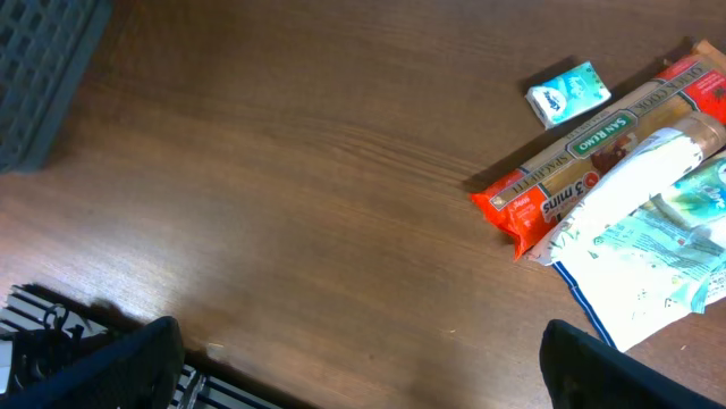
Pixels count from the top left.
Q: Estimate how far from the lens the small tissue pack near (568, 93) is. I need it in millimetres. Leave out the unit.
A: 426
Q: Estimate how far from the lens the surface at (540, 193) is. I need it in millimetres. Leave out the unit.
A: 403
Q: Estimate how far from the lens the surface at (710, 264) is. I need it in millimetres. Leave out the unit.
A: 352
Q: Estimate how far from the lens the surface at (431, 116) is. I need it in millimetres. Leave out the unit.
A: 483
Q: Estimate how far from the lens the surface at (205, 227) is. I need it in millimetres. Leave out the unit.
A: 517
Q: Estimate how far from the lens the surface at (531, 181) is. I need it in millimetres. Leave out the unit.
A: 410
